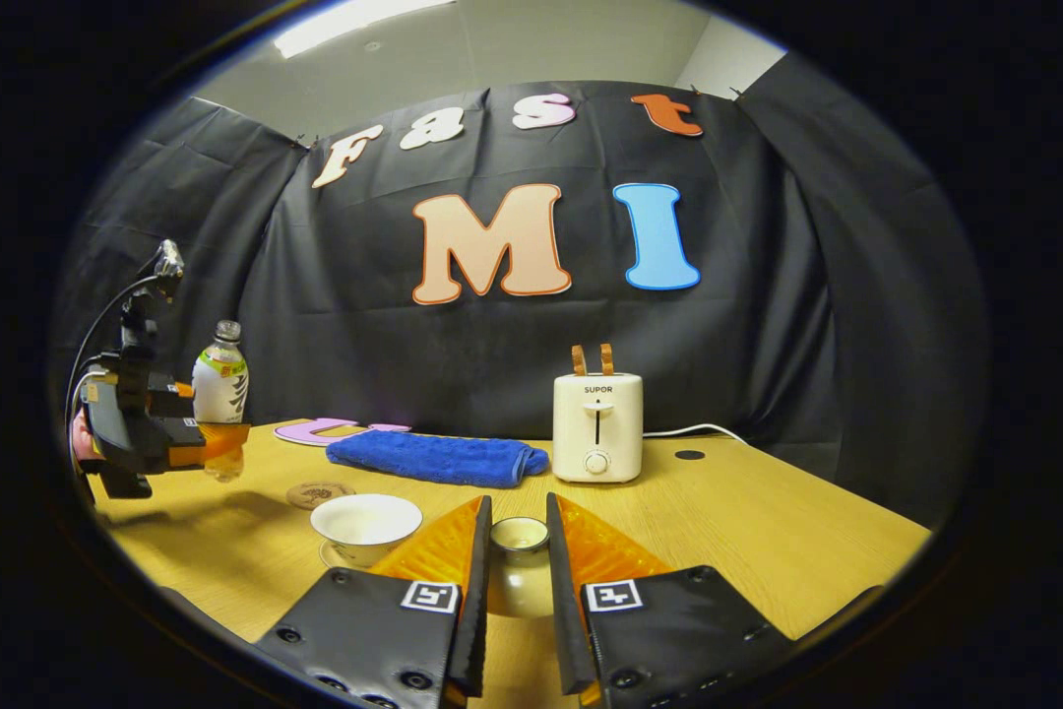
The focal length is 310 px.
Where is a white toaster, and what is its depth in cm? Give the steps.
Location: (597, 400)
Opposite edges: (553, 427), (642, 427)
Size in the image = 642 - 553 = 89 px
Actual size ≈ 12.9 cm
Depth = focal length × actual size / size in the image = 310 × 12.9 / 89 = 44.9 cm
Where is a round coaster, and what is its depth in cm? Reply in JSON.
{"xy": [305, 495], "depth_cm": 31.6}
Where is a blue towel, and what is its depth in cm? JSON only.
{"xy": [463, 461], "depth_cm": 47.9}
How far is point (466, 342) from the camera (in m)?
0.777
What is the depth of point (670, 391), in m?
0.669
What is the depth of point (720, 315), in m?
0.625
